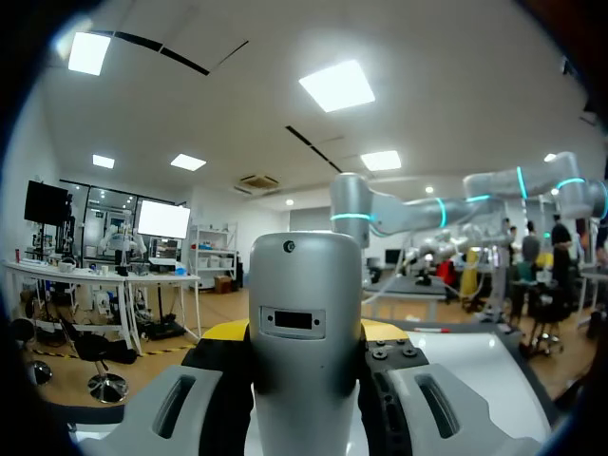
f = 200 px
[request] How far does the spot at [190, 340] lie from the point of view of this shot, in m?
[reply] 1.721 metres
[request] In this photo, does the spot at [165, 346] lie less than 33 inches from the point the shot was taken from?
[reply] no
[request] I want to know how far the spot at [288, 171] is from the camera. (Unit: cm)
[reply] 383.7 centimetres
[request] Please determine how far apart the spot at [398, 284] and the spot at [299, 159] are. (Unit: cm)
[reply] 258.3 centimetres
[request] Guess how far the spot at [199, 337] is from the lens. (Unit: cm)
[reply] 172.9 centimetres
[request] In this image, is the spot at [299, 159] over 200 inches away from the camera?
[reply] no
